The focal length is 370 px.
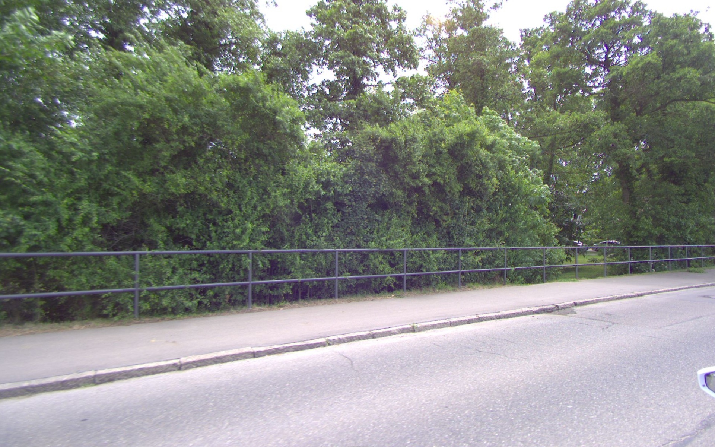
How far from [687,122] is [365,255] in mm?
16650

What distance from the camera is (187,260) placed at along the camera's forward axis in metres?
7.08

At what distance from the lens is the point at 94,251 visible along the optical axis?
595cm

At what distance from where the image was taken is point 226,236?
23.8ft

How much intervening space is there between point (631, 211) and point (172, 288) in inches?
878

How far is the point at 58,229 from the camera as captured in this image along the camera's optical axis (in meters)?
6.14

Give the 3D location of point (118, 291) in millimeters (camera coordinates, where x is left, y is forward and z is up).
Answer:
(4116, 6257, -1076)

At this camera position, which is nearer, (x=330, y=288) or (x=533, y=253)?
(x=330, y=288)

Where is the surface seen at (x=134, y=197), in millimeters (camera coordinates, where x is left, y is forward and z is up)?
(4167, 6770, 509)

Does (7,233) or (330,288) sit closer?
(7,233)

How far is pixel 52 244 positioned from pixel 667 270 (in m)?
20.1

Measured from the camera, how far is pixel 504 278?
11.1 m

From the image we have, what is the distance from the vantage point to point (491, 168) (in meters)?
11.0

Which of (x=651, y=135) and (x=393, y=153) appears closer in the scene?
(x=393, y=153)

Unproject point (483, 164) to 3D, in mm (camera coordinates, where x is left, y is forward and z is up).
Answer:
(-3598, 10727, 1721)

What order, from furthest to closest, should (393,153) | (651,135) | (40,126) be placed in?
(651,135)
(393,153)
(40,126)

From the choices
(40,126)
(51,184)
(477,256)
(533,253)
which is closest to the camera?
(51,184)

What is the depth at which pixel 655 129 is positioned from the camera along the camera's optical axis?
16813 millimetres

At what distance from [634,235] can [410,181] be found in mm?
15435

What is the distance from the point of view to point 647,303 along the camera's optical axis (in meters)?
8.39

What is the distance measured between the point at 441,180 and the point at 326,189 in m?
4.13

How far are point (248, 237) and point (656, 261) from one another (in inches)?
793

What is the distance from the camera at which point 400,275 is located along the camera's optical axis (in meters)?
9.75
